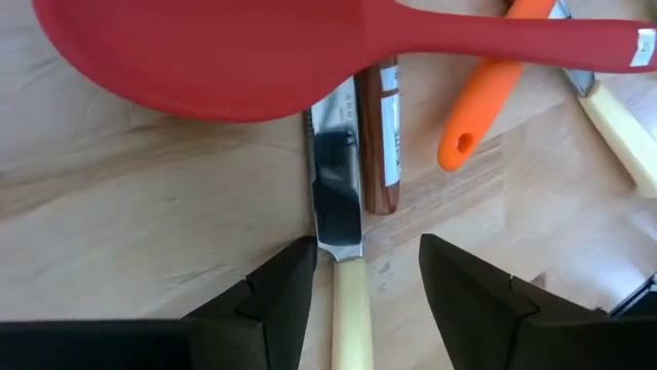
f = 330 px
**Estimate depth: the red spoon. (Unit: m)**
About 0.064 m

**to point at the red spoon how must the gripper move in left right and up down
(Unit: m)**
0.028 m left, 0.057 m up

